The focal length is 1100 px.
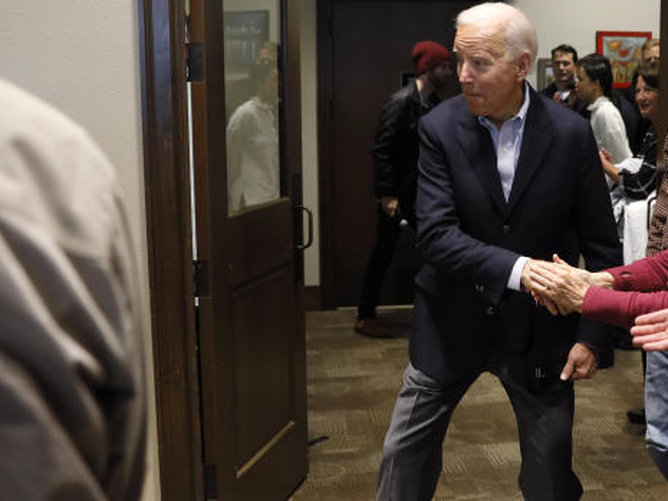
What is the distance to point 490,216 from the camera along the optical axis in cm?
268

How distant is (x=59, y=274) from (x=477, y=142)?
1899 mm

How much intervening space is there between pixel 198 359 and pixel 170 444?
0.84 feet

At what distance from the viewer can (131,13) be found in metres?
2.90

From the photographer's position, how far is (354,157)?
722 cm

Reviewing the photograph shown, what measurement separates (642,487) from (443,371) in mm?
1519

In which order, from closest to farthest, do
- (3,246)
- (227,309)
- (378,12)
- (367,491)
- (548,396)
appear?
(3,246)
(548,396)
(227,309)
(367,491)
(378,12)

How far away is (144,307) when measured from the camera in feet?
10.0

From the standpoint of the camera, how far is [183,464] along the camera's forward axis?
10.2ft

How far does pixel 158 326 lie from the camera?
119 inches

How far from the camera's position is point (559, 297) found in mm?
2454

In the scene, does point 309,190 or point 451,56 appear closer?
point 451,56

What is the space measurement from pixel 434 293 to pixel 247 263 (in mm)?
894

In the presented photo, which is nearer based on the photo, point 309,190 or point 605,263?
point 605,263

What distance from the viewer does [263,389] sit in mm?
3603

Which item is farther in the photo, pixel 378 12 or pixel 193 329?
pixel 378 12

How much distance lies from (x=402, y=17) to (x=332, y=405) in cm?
310

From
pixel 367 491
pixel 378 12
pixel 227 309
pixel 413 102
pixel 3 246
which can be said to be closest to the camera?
pixel 3 246

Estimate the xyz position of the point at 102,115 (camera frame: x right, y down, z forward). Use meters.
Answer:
(-0.59, -0.35, 2.92)

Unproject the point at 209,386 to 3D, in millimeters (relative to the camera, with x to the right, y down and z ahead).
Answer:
(-353, 390, 3208)

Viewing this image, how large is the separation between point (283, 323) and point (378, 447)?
0.90 meters

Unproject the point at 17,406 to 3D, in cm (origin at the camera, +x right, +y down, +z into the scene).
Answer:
(-24, 12, 89)

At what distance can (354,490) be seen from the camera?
393 cm
